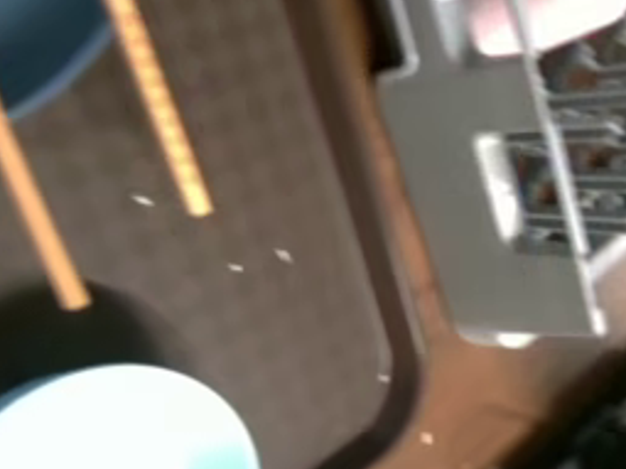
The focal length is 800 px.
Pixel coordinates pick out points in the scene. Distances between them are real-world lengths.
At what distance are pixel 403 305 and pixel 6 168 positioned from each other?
0.712 feet

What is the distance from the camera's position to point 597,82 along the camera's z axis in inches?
19.25

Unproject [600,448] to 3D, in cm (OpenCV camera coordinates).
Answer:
(18.6, 13.8, 49.2)

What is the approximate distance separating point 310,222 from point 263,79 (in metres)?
0.070

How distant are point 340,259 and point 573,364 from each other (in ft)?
0.706

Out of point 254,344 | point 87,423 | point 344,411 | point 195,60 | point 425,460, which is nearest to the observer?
point 87,423

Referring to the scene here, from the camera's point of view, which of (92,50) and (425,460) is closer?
(92,50)

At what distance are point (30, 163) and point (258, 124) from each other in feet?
0.324

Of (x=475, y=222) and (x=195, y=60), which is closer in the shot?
(x=195, y=60)

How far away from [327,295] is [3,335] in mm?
146

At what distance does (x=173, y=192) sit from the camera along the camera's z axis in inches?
13.76

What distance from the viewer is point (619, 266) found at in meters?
0.547

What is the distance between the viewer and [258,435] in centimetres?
38.1

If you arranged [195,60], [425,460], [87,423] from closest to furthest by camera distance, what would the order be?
1. [87,423]
2. [195,60]
3. [425,460]

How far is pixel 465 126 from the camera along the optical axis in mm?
374

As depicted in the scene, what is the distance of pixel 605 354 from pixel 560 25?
11.07 inches

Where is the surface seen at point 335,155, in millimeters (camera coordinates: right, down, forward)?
(12, -38, 394)

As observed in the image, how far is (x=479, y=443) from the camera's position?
1.553ft

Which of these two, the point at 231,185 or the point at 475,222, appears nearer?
the point at 231,185

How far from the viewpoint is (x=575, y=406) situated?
0.525 meters

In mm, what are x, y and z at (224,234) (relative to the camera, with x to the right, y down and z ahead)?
(-37, 0, 364)

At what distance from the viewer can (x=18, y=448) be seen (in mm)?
311

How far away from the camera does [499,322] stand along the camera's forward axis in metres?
0.421
